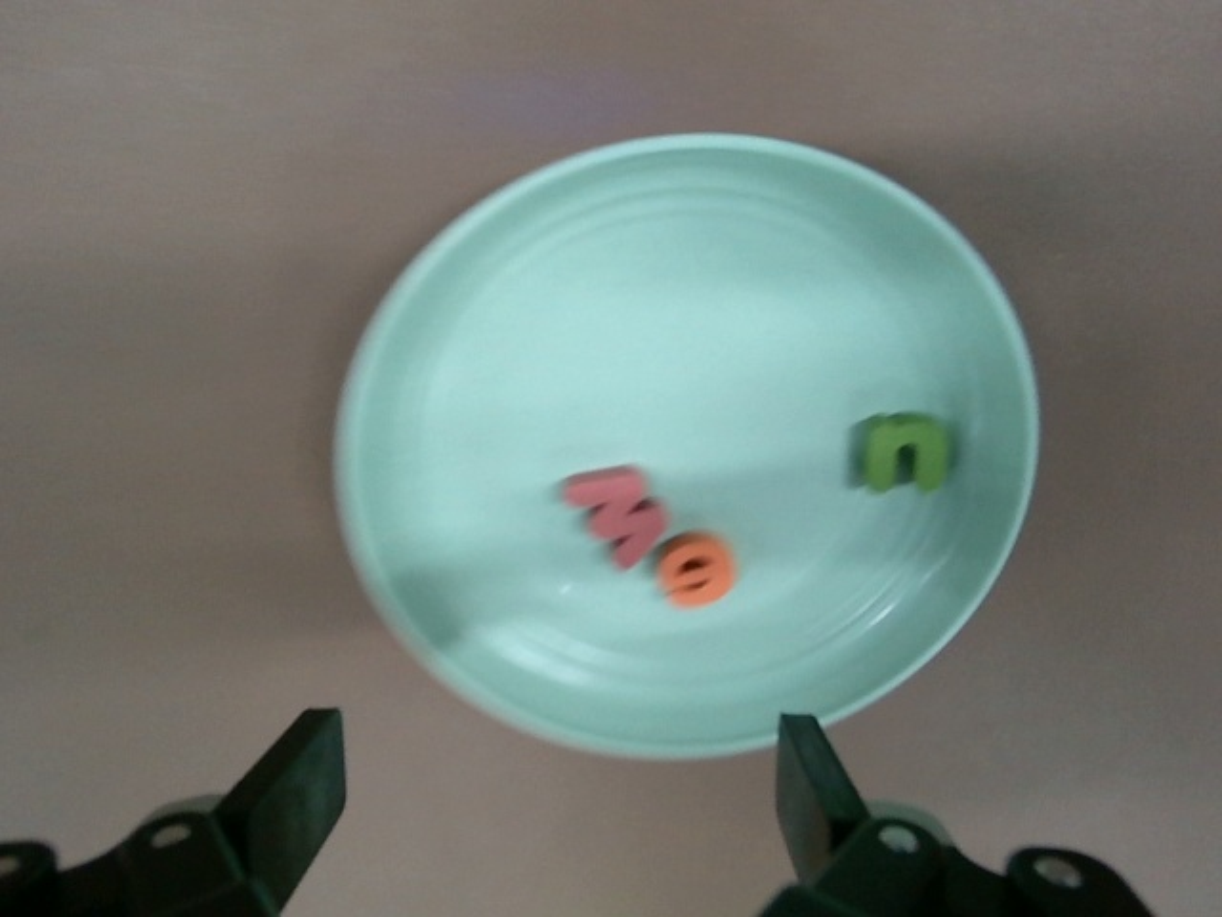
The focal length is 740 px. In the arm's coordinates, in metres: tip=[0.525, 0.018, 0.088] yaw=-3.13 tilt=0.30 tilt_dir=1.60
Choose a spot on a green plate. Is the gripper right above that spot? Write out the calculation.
Green plate: pixel (694, 310)
Where the gripper would land: (577, 539)
Error right in the image ~ 0.035 m
Error up in the image ~ 0.075 m
Image right, in the arm's axes = (cos(yaw), sin(yaw)) = (cos(-3.13), sin(-3.13)) = (-1.000, -0.012)
Image up, in the arm's axes = (-sin(yaw), cos(yaw)) = (0.012, -1.000)
Move = error right * image right + error up * image up = 0.035 * (-1.000, -0.012) + 0.075 * (0.012, -1.000) = (-0.034, -0.075) m
Target = tip + move = (0.525, 0.018) + (-0.034, -0.075) = (0.491, -0.057) m
Length of the move = sqrt((-0.034)**2 + (-0.075)**2) = 0.082 m
Lined up (within 0.02 m)? 0.082 >= 0.02, so no
